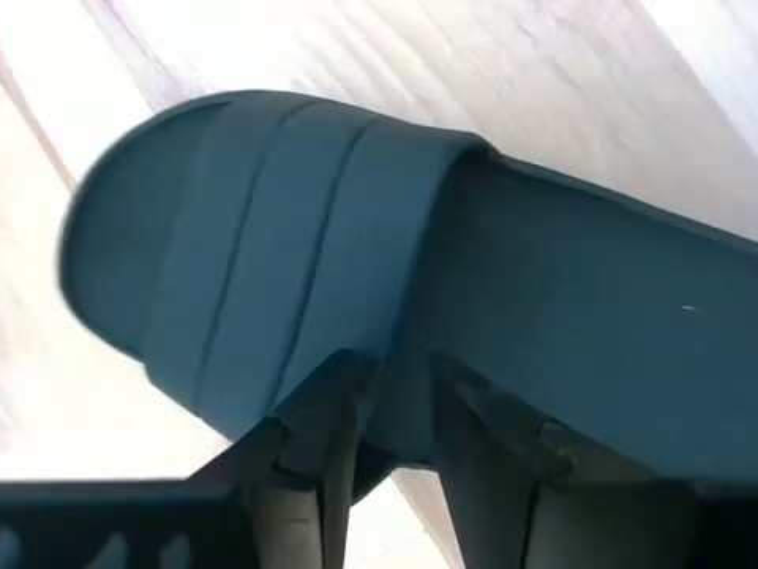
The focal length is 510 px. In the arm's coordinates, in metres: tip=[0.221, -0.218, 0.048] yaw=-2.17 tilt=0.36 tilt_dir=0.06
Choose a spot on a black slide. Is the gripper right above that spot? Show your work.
Black slide: at (469, 285)
Spot straight below the gripper: (417, 334)
Gap right in the image ≈ 0.016 m
Gap up in the image ≈ 0.018 m
Image right, in the arm's axes = (cos(yaw), sin(yaw)) = (cos(-2.17), sin(-2.17)) = (-0.564, -0.826)
Image up, in the arm's axes = (-sin(yaw), cos(yaw)) = (0.826, -0.564)
Move = gap right × image right + gap up × image up = 0.016 × (-0.564, -0.826) + 0.018 × (0.826, -0.564) = (0.006, -0.023) m
Target = tip + move = (0.221, -0.218) + (0.006, -0.023) = (0.227, -0.241) m
Distance to move = √(0.006² + (-0.023)²) = 0.024 m
Lined up (within 0.02 m)? 0.024 ≥ 0.02, so no
